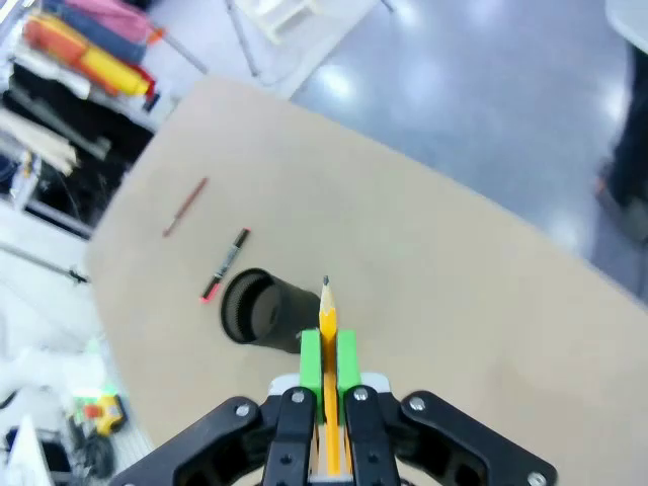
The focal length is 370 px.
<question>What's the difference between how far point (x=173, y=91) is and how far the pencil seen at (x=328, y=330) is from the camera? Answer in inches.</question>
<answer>109.0 inches.</answer>
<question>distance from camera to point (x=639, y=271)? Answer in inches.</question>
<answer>36.9 inches.</answer>
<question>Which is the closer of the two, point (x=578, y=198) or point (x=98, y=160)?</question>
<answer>Point (x=578, y=198).</answer>
